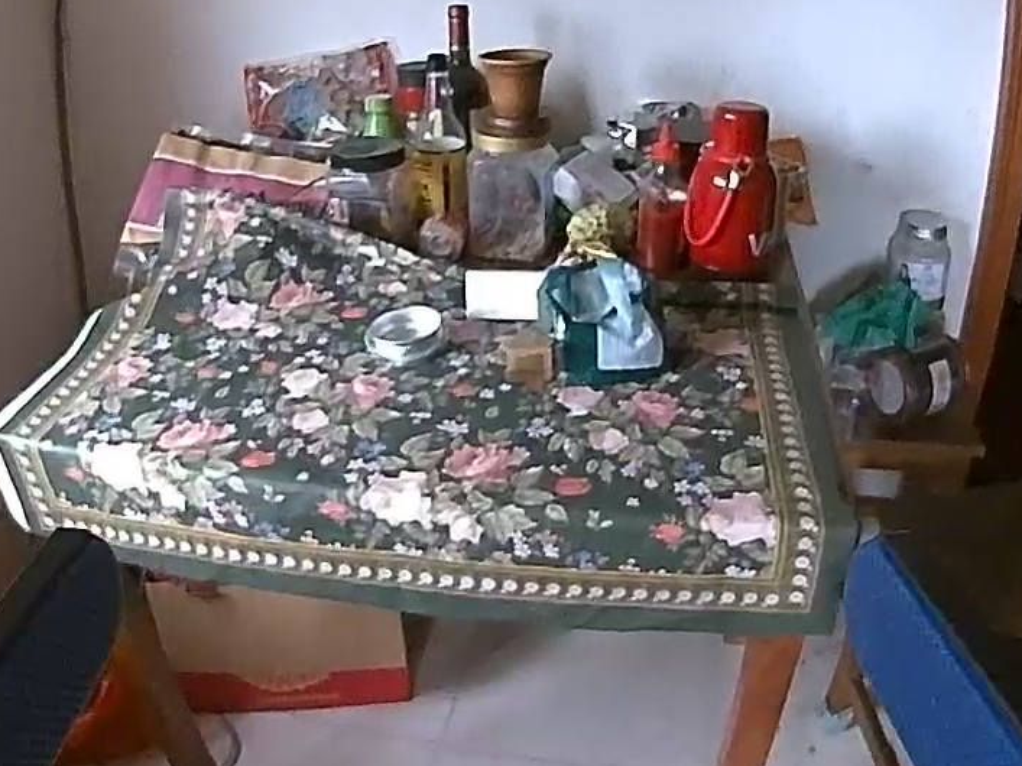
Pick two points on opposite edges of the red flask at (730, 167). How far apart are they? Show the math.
Real size ≈ 18.6 cm
Opposite edges: (730, 101), (730, 276)
Apparent size = 276 - 101 = 175 px
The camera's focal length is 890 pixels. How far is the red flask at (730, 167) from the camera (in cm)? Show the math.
Depth = focal length * real size / apparent size = 890 * 18.6 / 175 = 94.6 cm
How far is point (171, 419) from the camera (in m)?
0.750
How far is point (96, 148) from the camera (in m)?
1.420
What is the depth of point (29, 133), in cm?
130.7
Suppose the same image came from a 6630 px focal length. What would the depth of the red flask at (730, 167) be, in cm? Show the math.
Depth = focal length * real size / apparent size = 6630 * 18.6 / 175 = 704.7 cm
